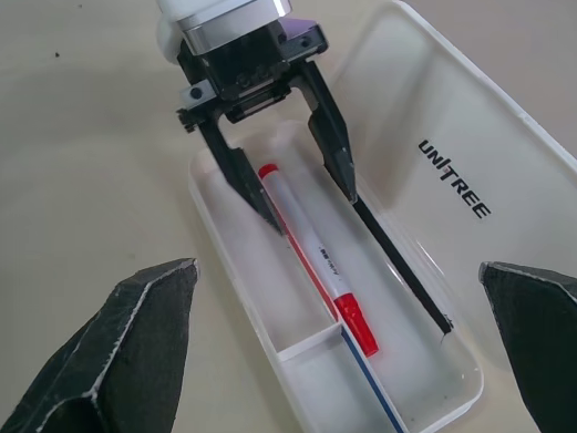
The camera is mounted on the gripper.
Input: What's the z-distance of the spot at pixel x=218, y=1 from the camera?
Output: Close to 17.7 cm.
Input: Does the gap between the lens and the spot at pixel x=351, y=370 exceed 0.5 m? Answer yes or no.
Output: no
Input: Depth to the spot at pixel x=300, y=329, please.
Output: 22.3 cm, roughly.
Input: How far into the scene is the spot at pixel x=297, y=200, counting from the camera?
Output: I'd estimate 25.7 cm.
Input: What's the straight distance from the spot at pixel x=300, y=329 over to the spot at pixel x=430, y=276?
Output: About 7.3 cm.
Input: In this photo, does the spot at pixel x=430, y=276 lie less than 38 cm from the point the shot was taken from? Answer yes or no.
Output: yes
